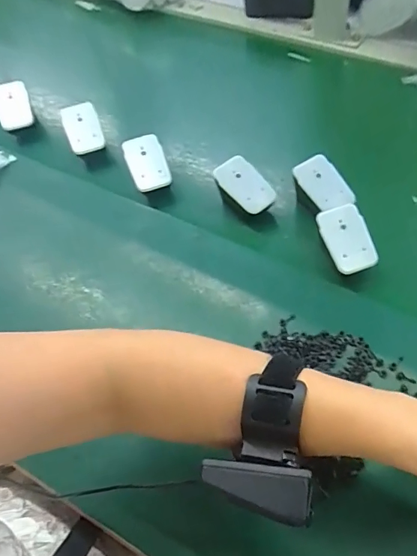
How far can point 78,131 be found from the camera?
60.4 cm

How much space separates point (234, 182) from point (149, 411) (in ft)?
1.004

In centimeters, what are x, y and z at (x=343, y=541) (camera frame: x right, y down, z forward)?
(10.3, 20.3, 29.0)

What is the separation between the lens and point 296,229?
486 mm

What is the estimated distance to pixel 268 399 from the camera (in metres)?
0.239

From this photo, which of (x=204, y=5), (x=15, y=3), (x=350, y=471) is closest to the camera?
(x=350, y=471)

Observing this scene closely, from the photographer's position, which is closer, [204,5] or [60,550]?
[60,550]

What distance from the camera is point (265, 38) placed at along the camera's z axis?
0.734m

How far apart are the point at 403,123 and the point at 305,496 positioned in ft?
1.932

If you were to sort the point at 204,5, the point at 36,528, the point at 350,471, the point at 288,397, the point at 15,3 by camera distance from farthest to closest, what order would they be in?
the point at 15,3 > the point at 204,5 > the point at 36,528 > the point at 350,471 > the point at 288,397

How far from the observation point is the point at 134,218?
544mm

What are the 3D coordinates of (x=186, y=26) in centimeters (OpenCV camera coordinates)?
(-2.5, -38.1, 77.3)

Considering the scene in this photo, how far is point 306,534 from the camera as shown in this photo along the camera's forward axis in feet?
0.972

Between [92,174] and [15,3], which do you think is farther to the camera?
[15,3]

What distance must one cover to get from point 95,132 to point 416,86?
420 mm

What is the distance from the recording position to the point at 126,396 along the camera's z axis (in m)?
0.258

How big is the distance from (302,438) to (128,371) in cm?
10.9

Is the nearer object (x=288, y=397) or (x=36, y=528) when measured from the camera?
(x=288, y=397)

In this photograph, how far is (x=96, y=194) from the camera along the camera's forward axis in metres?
0.578

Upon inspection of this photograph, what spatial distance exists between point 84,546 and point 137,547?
0.065 m

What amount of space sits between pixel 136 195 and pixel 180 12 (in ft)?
1.329

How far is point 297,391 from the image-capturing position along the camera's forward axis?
23.8 cm

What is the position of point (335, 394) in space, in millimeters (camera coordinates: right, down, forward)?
(75, 69, 237)
